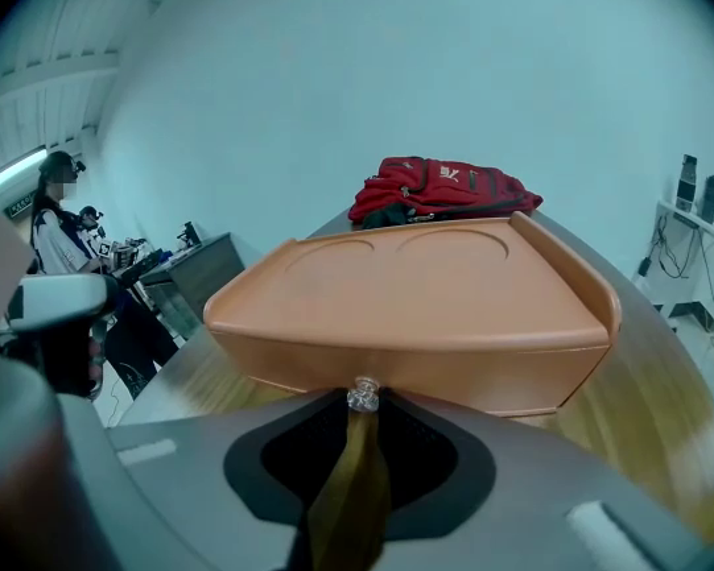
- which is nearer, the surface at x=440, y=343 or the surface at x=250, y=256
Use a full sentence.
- Weighing the surface at x=440, y=343 against the surface at x=250, y=256 for camera distance, the nearer is the surface at x=440, y=343.
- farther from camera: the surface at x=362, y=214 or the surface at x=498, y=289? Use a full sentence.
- From the camera's viewpoint, the farther of the surface at x=362, y=214 and the surface at x=498, y=289 is the surface at x=362, y=214.
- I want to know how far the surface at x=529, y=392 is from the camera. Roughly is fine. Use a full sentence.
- The surface at x=529, y=392 sits 3 inches from the camera.
